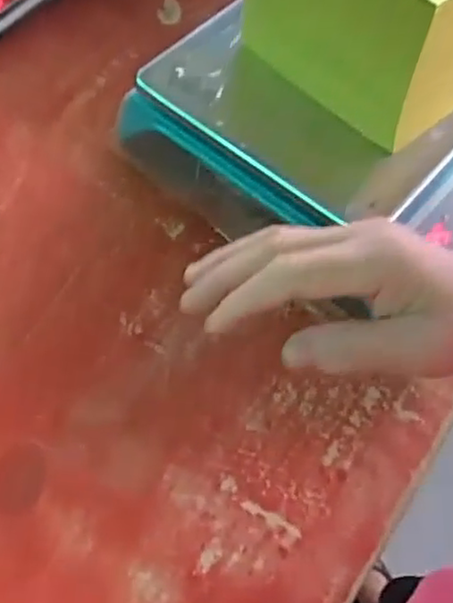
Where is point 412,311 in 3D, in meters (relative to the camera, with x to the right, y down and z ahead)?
(0.081, 0.005, 0.309)

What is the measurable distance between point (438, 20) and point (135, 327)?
299 mm

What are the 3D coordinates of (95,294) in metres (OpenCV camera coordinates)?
(-0.107, -0.005, 0.542)

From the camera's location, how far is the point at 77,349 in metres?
0.517

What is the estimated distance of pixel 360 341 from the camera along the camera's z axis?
309 millimetres

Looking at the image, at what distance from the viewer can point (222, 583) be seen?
449 mm

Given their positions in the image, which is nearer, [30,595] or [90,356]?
[30,595]

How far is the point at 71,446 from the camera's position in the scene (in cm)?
47.4

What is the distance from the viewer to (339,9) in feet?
1.694

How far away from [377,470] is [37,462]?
0.802 ft

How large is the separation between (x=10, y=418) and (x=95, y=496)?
0.280 feet

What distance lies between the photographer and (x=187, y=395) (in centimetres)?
51.0

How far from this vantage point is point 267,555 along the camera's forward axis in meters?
0.464

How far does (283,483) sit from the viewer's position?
0.490 meters

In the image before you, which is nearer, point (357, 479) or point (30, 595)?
point (30, 595)

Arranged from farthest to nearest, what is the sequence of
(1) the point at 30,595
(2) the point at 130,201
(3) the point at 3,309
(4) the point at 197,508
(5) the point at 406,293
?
(2) the point at 130,201 > (3) the point at 3,309 > (4) the point at 197,508 > (1) the point at 30,595 > (5) the point at 406,293

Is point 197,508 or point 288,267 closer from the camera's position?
point 288,267

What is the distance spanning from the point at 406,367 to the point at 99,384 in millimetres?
261

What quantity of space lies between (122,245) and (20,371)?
0.141 metres

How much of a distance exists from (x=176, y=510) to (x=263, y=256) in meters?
0.221

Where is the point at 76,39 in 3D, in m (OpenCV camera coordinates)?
(-0.155, -0.271, 0.682)

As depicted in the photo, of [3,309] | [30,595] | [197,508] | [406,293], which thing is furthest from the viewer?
[3,309]

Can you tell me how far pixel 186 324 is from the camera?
538 mm
